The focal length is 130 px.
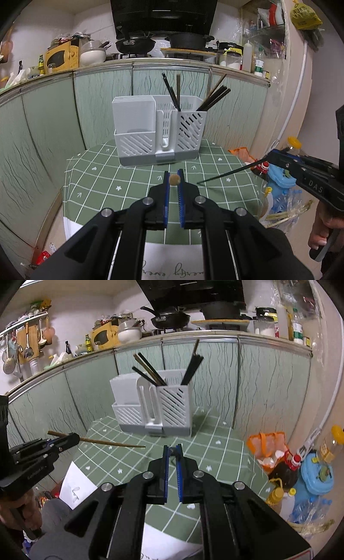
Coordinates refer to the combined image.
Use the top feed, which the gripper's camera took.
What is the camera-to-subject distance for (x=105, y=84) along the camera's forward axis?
689 millimetres

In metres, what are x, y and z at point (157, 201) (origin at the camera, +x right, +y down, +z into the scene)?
(-0.009, 0.038, 0.079)

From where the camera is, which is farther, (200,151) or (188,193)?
(200,151)

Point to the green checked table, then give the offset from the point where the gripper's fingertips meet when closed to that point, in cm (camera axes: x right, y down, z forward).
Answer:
(107, 178), offset (-17.2, 6.0, 18.5)

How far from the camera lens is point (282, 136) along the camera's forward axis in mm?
654

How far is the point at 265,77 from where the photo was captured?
656 millimetres

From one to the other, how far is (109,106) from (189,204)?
85.0 centimetres

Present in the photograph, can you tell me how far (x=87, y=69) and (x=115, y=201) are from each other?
82.1 centimetres

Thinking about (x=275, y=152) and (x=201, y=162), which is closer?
(x=275, y=152)

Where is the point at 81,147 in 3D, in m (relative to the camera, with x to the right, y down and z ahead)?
(-0.730, 0.029, 0.880)

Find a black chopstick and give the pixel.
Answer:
(228, 173)

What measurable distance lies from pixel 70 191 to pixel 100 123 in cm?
67.7

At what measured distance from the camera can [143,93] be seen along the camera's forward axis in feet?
2.404

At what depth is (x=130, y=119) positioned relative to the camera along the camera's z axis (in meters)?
0.312

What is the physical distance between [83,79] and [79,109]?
0.725ft

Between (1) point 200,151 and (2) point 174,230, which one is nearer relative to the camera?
(2) point 174,230

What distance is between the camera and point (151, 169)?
1.200ft

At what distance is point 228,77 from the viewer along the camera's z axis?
0.660 meters

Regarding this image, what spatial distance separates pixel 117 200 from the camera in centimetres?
26.4

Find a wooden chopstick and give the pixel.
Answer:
(174, 179)
